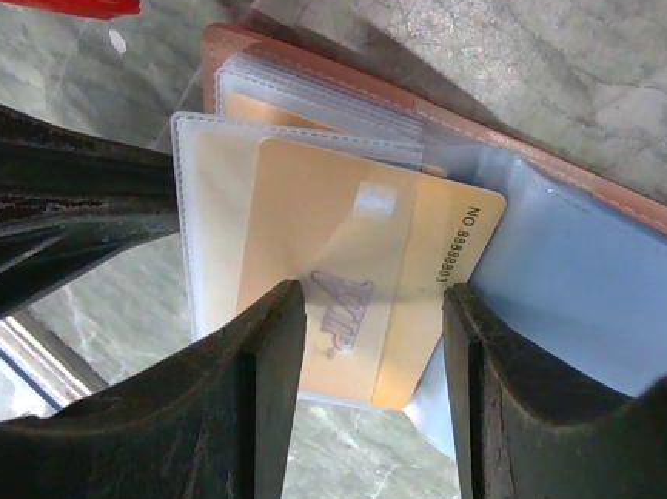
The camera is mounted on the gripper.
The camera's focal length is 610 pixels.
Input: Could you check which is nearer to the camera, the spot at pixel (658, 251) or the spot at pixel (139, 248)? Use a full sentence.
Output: Of the two, the spot at pixel (658, 251) and the spot at pixel (139, 248), the one nearest the camera is the spot at pixel (658, 251).
